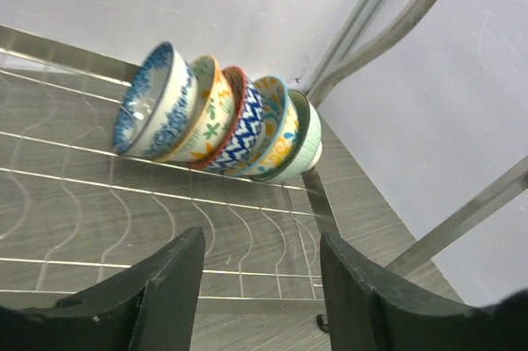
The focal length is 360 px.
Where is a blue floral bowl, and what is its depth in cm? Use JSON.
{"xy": [158, 105], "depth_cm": 29.7}
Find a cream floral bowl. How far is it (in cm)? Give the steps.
Pixel: (213, 120)
Edge pixels: (186, 160), (219, 70)
Apparent size = sqrt((219 - 186)**2 + (160 - 70)**2) = 96 px
Real size ~ 9.0 cm
Depth = focal length * real size / apparent size = 360 * 9.0 / 96 = 33.8 cm
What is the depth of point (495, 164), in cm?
52.2
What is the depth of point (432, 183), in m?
0.600
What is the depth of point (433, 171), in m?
0.597
